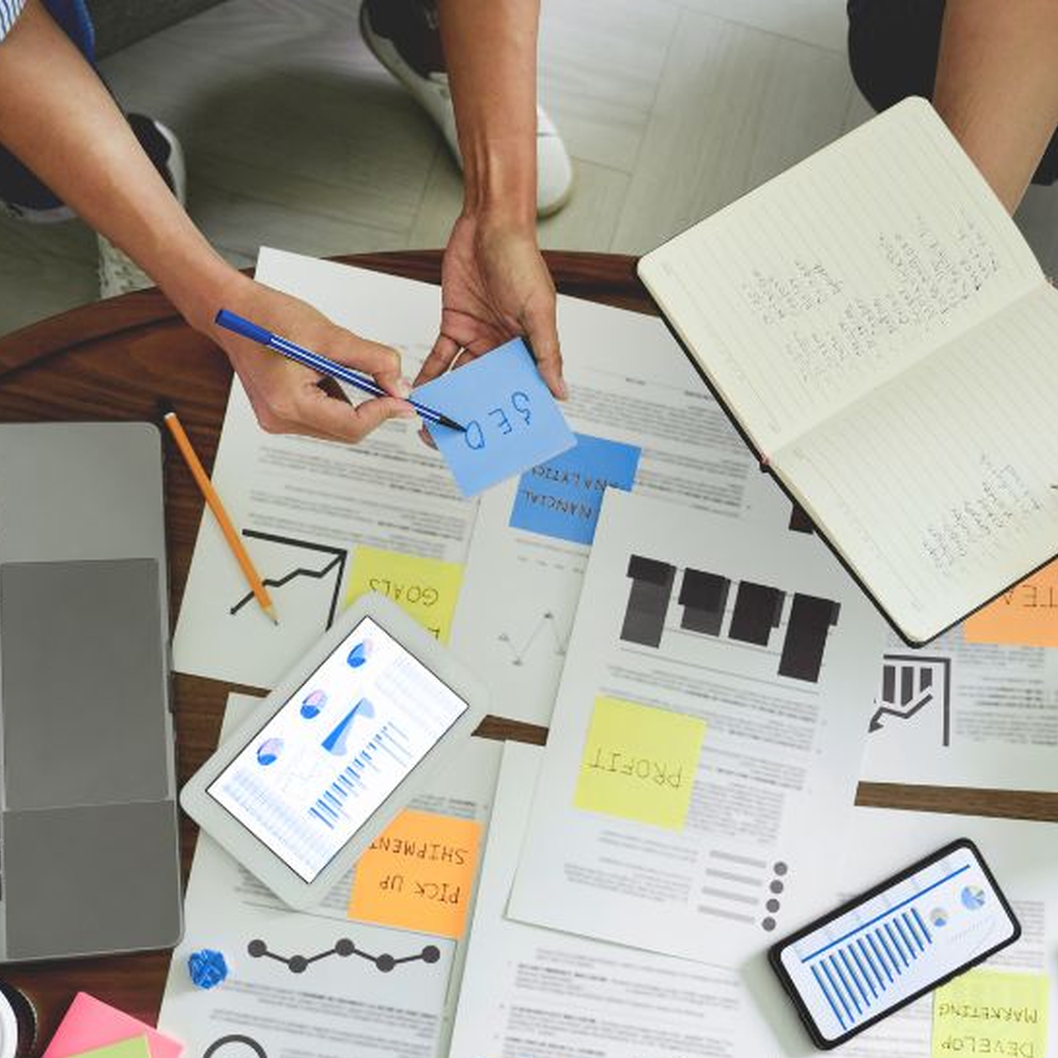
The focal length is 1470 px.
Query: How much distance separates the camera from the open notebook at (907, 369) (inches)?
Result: 34.7 in
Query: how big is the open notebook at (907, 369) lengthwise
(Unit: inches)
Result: 11.1 in
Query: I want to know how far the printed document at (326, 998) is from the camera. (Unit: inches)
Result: 35.5 in
